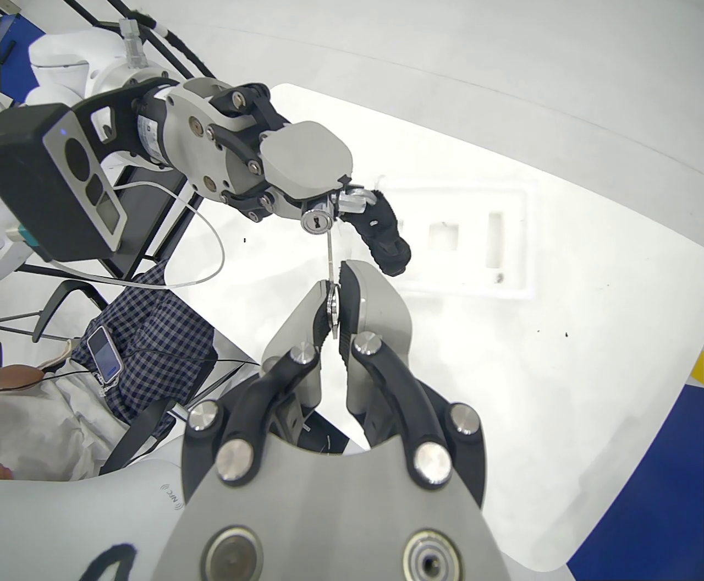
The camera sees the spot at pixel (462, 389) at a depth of 44 cm.
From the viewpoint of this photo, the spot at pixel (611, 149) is 92 cm away.
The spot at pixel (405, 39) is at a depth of 126 cm.
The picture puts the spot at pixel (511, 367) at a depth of 42 cm.
